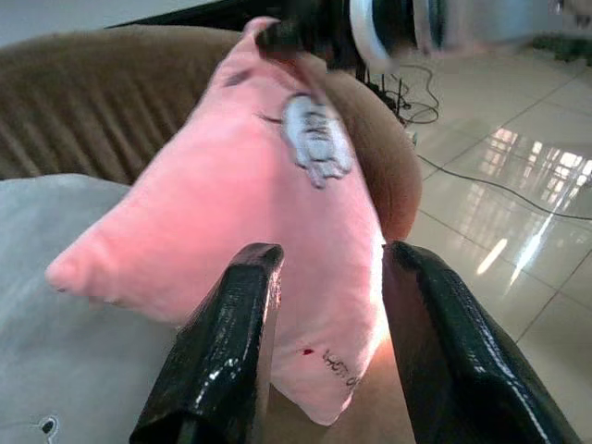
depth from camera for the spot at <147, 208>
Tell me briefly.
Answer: 0.245 m or so.
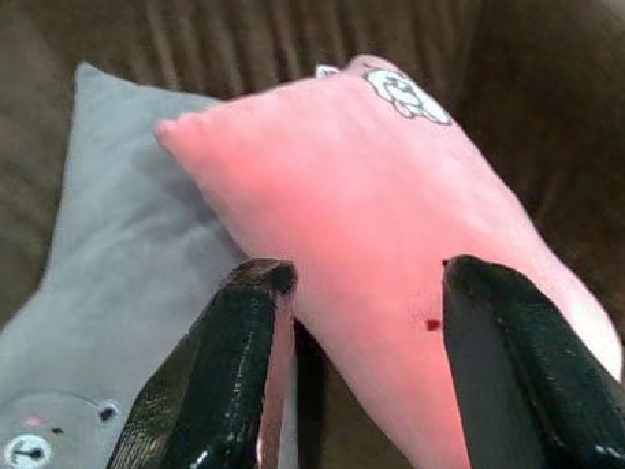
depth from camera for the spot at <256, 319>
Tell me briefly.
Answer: 0.075 m or so.
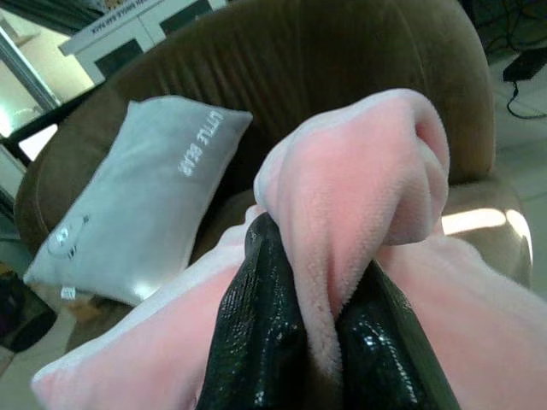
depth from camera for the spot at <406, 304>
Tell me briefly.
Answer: 0.060 m or so.
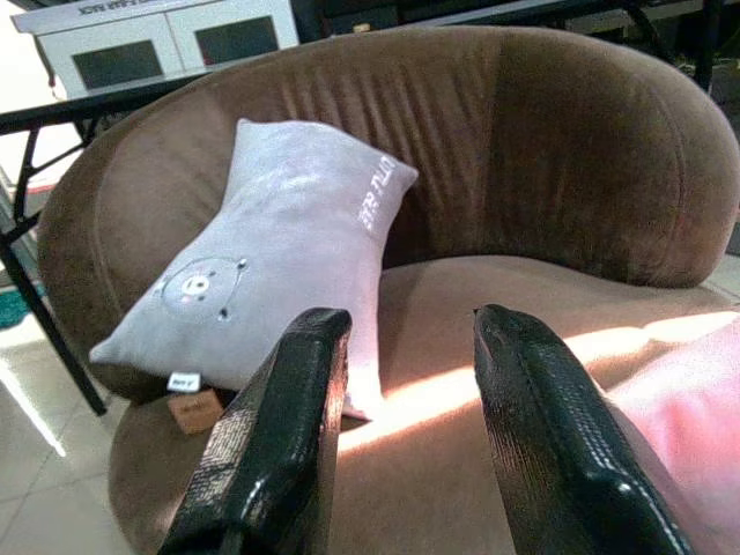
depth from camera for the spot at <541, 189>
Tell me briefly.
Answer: 0.680 m or so.
